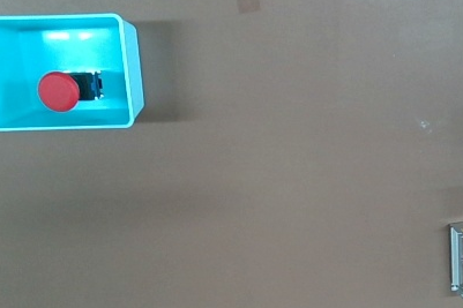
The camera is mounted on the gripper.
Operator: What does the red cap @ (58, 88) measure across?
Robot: About 36 millimetres
